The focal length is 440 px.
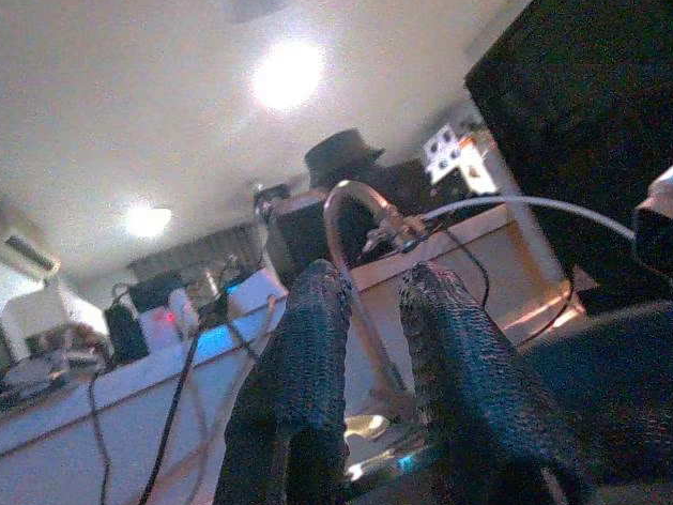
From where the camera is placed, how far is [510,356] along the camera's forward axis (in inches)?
2.58

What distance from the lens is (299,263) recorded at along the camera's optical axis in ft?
2.412

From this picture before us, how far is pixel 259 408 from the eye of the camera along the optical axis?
0.204 ft

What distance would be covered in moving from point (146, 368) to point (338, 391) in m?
0.532

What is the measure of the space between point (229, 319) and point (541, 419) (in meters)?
0.544

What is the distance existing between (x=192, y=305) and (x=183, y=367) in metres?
0.087

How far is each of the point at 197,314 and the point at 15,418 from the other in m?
0.220

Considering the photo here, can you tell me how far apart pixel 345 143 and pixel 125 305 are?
0.488 m

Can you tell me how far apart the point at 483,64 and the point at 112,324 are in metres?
0.691

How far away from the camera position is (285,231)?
745 mm

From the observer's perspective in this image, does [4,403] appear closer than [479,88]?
Yes

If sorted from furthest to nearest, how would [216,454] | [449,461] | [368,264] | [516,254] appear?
[516,254] > [368,264] > [216,454] > [449,461]

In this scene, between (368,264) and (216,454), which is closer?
(216,454)

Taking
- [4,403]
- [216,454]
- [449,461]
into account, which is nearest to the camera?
[449,461]

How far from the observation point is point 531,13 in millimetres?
614

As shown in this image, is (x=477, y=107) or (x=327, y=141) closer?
(x=477, y=107)

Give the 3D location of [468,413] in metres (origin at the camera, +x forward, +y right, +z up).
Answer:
(0.060, 0.018, -0.023)

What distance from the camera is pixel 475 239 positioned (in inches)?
29.63

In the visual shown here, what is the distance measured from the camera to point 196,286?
0.600 meters

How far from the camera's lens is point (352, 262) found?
0.672m

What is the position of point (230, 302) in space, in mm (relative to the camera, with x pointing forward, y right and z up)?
(574, -141, -66)

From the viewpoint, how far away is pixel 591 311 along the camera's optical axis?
24.72 inches

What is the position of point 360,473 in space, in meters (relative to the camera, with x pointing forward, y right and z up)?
(0.063, 0.003, -0.032)
